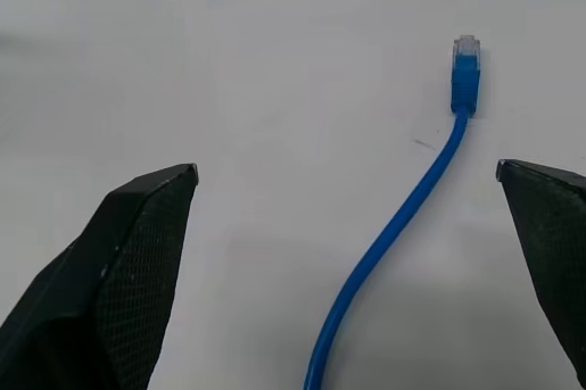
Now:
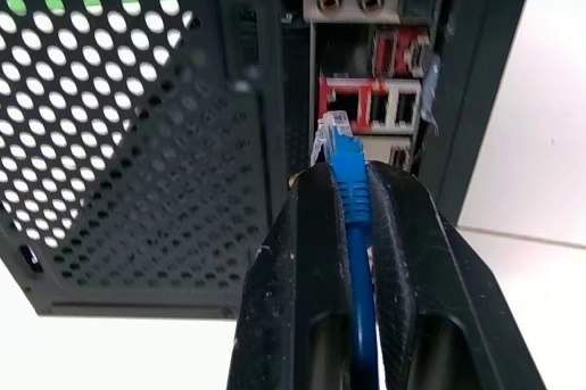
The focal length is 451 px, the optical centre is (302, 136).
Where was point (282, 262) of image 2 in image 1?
on the gripper
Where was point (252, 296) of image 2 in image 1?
on the gripper
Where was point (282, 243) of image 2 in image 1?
on the gripper
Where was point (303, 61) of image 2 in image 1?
out of view
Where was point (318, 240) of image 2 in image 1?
on the gripper
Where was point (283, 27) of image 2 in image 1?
out of view
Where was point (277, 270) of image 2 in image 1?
on the gripper
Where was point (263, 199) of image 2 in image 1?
out of view
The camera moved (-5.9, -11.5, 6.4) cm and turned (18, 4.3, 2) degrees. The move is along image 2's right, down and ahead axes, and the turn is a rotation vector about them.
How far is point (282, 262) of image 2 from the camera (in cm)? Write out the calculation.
In image 1: it moves with the camera, so can't triangulate
Estimated depth: about 6.5 cm
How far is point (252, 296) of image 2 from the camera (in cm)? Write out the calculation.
In image 1: it moves with the camera, so can't triangulate
Estimated depth: about 6.2 cm
